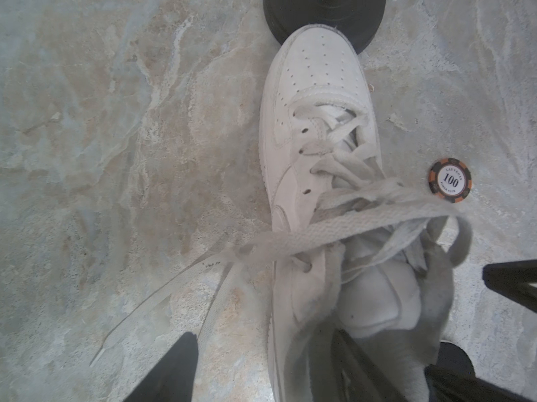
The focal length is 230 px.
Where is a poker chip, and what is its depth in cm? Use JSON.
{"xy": [449, 175], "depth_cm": 20.4}
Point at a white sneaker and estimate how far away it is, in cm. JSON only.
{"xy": [308, 178], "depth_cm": 12.5}
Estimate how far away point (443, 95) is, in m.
0.21
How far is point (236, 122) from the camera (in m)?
0.19
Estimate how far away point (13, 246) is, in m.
0.17
